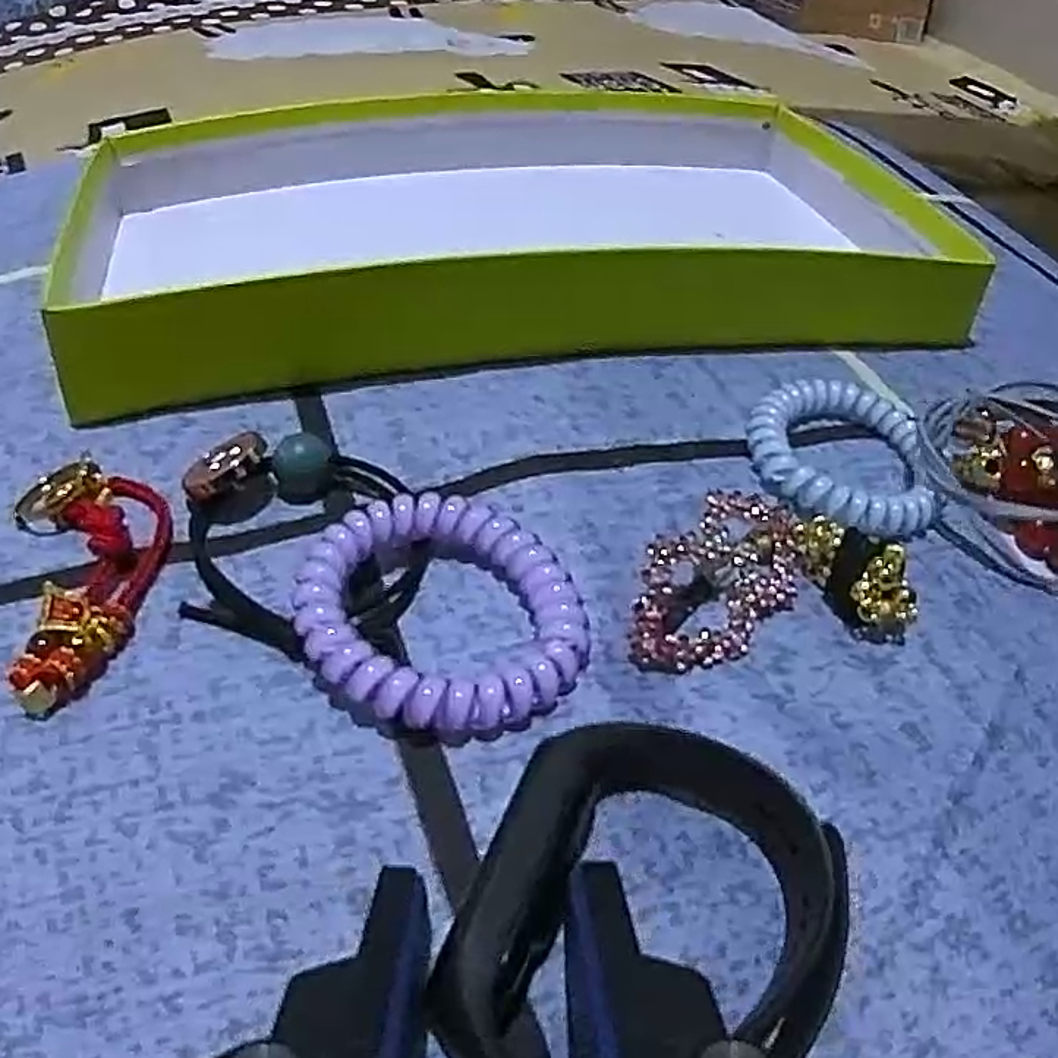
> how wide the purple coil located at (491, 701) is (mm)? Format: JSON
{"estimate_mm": 53}
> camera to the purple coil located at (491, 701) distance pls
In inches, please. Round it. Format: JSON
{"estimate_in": 6}
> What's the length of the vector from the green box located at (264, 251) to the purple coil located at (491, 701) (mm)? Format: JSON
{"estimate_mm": 197}
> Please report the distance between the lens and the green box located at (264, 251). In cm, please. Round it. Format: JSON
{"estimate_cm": 26}
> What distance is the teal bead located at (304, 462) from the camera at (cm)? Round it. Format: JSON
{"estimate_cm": 18}
